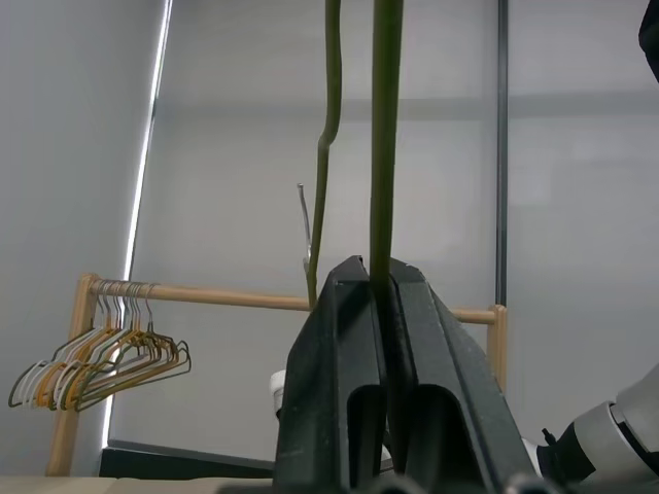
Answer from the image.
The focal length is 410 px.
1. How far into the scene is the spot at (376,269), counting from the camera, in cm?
7.9 cm
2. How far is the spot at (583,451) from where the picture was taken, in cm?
32.4 cm
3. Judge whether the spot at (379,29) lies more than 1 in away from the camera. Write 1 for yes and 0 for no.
1
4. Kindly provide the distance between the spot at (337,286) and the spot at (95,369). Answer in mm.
668 mm
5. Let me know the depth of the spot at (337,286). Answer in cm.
7.7 cm
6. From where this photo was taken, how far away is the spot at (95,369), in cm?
61.4 cm
